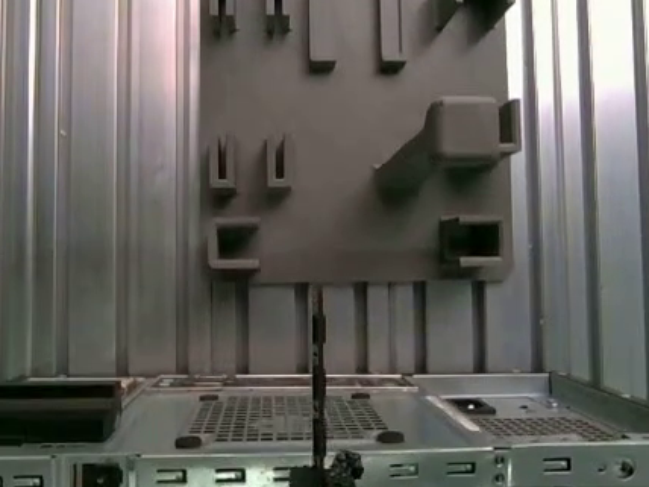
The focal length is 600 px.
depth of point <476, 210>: 407 millimetres
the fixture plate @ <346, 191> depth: 401 millimetres
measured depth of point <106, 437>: 240 millimetres
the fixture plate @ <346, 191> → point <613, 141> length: 190 millimetres
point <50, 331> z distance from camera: 382 millimetres
